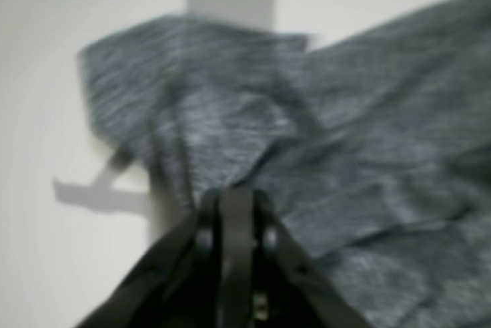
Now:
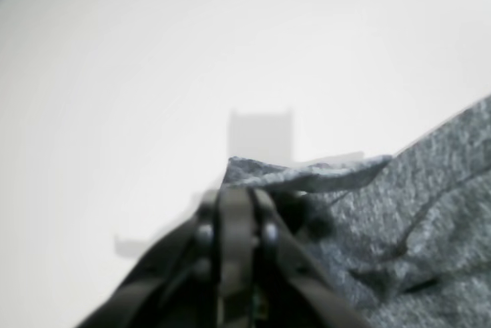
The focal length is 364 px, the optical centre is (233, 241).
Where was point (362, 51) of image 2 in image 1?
out of view
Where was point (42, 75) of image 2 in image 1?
out of view
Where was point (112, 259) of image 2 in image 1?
[85, 144]
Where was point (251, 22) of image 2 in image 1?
out of view
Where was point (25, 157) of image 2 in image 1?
out of view
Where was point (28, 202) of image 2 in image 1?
out of view
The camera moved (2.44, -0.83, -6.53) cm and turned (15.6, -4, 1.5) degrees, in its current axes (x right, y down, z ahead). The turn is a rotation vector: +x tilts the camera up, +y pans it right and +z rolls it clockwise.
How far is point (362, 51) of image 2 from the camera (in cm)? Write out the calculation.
Match in image 1: out of view, so can't triangulate
Estimated depth ≈ 18.7 cm
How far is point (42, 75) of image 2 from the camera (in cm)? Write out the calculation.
Match in image 1: out of view, so can't triangulate
Estimated depth ≈ 27.6 cm
